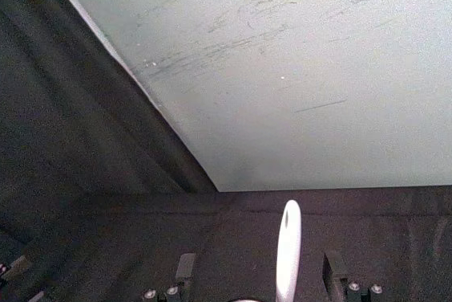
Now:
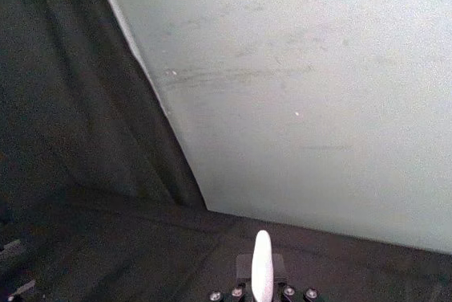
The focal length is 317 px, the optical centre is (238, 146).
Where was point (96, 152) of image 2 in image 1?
[97, 158]
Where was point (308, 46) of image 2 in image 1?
[277, 5]
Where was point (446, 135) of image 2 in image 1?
[439, 65]
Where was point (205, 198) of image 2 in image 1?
[214, 182]
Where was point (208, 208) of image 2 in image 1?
[220, 190]
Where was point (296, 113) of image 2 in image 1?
[282, 77]
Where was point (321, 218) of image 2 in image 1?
[331, 178]
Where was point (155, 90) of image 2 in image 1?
[140, 85]
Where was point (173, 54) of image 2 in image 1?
[148, 44]
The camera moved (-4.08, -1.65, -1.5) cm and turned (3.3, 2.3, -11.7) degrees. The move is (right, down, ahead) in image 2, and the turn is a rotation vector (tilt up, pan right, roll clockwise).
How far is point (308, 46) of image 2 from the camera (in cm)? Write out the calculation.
Match in image 1: (277, 5)
Lens distortion: small
With the camera's turn undone = (277, 5) rotated by (-3.3, -2.3, 11.7) degrees = (289, 36)
Parallax in x = 289 − 308 = -19 px
Pixels from centre = 289 − 238 = 51 px
Depth = (focal length × move right − pixels from centre × move ahead) ÷ parallax = (317 × (-4.08) − 51 × (-1.5)) ÷ (-19) = (-1293.36 − (-76.5)) ÷ (-19) = -1216.86 ÷ (-19) = 64.0 cm
